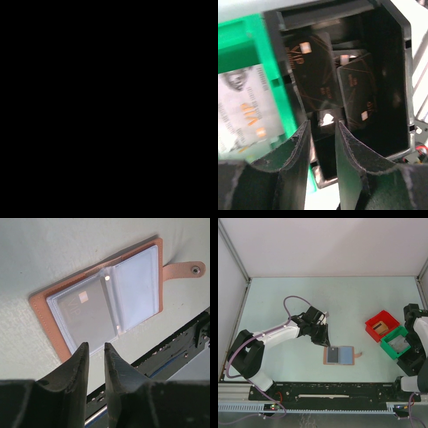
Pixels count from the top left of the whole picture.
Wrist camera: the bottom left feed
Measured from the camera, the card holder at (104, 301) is 207 millimeters away.
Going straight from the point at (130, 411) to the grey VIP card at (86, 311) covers 156 millimeters.
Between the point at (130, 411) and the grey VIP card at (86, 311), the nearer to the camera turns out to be the point at (130, 411).
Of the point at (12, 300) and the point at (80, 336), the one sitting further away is the point at (80, 336).
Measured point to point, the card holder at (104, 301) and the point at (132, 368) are 123 millimeters apart.
